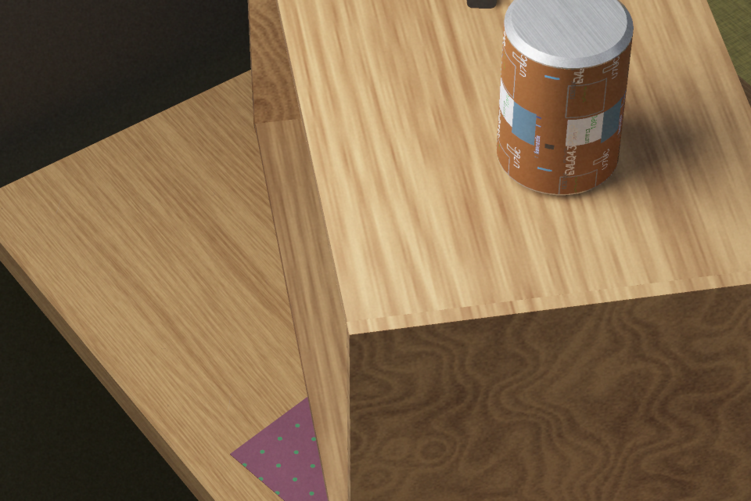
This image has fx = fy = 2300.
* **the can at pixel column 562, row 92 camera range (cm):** 130
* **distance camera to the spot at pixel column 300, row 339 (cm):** 166
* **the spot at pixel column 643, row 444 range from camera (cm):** 142
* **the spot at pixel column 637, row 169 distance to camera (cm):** 138
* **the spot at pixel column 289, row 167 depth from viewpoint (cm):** 178
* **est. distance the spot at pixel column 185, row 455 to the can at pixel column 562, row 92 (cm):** 45
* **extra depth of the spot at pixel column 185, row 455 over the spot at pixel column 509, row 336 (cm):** 28
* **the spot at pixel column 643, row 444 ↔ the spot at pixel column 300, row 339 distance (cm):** 33
